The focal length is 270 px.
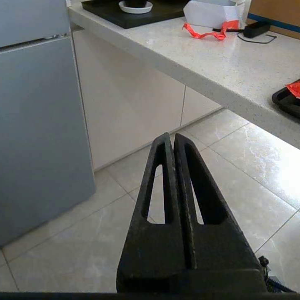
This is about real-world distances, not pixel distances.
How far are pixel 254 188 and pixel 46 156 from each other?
37.97 inches

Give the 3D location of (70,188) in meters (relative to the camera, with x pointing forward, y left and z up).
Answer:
(1.130, 0.332, -0.161)

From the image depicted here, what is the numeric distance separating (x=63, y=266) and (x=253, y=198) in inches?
34.91

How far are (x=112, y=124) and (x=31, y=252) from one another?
631 millimetres

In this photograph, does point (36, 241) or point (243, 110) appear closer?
point (243, 110)

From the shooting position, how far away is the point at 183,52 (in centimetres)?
58.7

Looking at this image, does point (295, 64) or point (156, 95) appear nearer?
point (295, 64)

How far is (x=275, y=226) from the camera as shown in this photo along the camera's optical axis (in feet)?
3.866

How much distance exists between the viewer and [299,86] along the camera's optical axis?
421 mm

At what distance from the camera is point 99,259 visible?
1.055m

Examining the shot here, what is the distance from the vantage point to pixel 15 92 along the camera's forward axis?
0.799 m

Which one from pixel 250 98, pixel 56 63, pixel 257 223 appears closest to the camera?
pixel 250 98

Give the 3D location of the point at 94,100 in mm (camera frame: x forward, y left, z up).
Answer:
(1088, 225, 199)

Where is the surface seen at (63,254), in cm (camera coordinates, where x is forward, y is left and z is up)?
(106.5, 34.5, -41.8)

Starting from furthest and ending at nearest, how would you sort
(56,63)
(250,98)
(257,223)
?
(257,223)
(56,63)
(250,98)

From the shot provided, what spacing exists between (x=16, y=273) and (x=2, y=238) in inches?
5.65

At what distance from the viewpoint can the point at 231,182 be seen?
1.337 metres

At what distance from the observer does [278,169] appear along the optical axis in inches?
54.64

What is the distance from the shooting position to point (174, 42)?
62.7 centimetres

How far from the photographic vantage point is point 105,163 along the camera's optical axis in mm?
1334

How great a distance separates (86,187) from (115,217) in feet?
0.601

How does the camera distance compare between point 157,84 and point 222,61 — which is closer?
point 222,61

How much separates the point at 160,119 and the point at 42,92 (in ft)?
2.305
